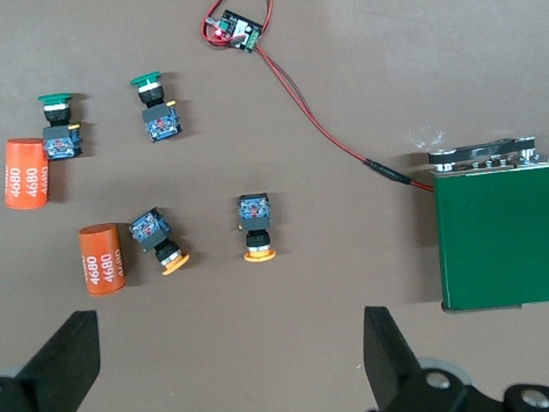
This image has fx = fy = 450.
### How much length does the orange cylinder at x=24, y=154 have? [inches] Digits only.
3.3

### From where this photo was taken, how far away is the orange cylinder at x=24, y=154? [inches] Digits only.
20.8

